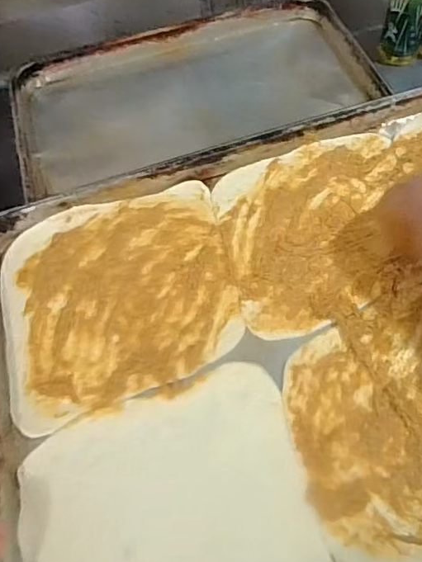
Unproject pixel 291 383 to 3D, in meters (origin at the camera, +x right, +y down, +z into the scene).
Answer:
(0.065, 0.078, 0.402)

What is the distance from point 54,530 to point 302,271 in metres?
0.260

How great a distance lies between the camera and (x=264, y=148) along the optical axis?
20.11 inches

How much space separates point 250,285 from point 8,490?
0.743 ft

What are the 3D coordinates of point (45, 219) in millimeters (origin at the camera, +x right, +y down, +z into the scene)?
(-146, -60, 518)

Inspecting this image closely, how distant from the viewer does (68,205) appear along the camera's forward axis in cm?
50.9

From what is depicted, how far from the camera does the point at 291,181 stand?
0.499 metres

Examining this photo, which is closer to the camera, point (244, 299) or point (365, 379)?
point (365, 379)

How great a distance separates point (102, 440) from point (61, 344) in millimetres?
88

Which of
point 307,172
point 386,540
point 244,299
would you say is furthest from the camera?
point 307,172

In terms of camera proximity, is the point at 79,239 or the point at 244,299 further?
the point at 79,239

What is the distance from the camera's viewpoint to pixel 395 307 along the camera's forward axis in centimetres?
41.7

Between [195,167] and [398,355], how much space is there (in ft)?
0.855

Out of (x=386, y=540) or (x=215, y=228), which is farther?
(x=215, y=228)

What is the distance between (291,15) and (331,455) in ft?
1.828

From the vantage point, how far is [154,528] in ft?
1.257

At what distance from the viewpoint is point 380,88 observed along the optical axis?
56.3cm

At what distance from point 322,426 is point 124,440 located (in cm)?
14.7

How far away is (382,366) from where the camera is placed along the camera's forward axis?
0.399 m

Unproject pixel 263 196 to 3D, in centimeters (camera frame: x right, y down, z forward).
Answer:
(5.4, -8.2, 49.5)

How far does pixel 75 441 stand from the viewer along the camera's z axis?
41.5cm

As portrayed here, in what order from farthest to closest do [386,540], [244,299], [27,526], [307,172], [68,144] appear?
[68,144]
[307,172]
[244,299]
[27,526]
[386,540]

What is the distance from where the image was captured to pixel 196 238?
0.487m
